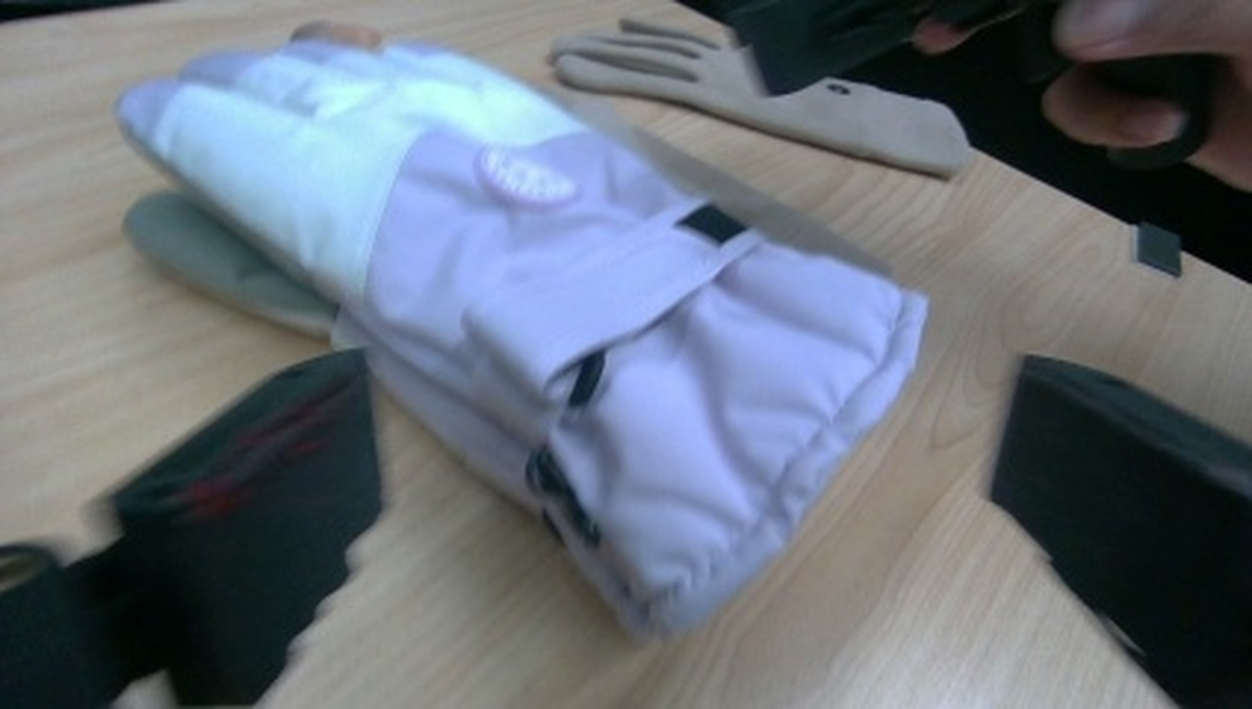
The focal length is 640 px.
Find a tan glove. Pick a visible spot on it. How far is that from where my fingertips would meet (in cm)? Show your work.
Where the fingertips would meet: pixel (680, 397), depth ≈ 11.4 cm
Tan glove: pixel (654, 63), depth ≈ 37.8 cm
Ahead = object depth - fingertip depth = 37.8 - 11.4 = 26.4 cm
Right of the fingertips ≈ 0.7 cm
Down from the fingertips ≈ -18.0 cm
Distance = √(ahead² + right² + down²) = √(26.4² + 0.7² + (-18.0)²) = 32.0 cm
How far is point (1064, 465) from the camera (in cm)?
8.0
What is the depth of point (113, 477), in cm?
18.0
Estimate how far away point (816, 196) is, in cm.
33.1
